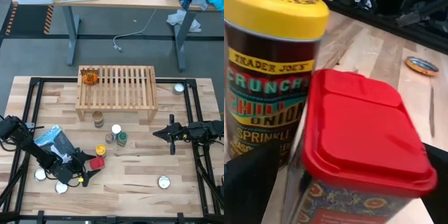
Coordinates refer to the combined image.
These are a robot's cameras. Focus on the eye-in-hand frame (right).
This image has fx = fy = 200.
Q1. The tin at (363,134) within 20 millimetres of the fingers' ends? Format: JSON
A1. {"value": false}

